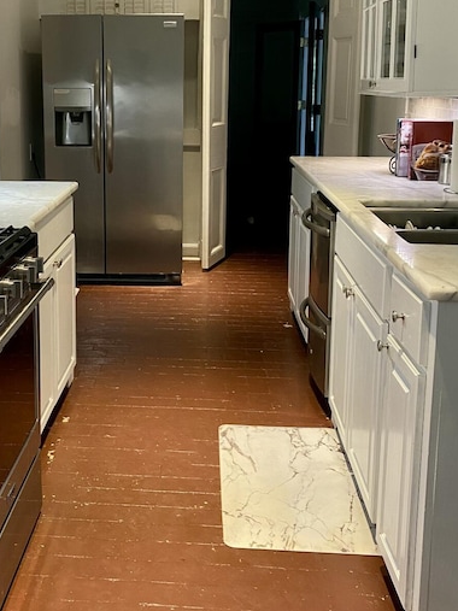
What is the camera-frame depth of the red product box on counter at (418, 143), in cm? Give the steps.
Opposite edges: (423, 119), (423, 179)
Physical size across the view: about 27.5 cm
Size in the image = 179 - 119 = 60 px
Focal length: about 770 px
Distance from the camera = focal length * physical size / size in the image = 770 * 27.5 / 60 = 352.9 cm
